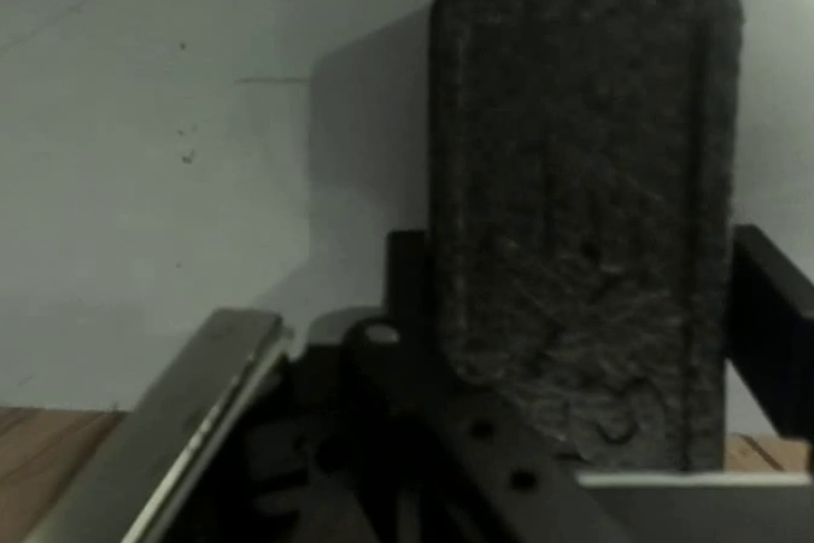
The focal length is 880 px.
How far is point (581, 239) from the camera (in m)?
0.150
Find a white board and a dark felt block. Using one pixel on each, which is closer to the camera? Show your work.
White board: at (62, 155), depth ≈ 19.2 cm
Dark felt block: at (586, 141), depth ≈ 14.8 cm
Depths: 14.8 < 19.2
Closer to the camera: dark felt block
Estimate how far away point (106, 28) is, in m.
0.188
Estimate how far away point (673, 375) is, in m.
0.149
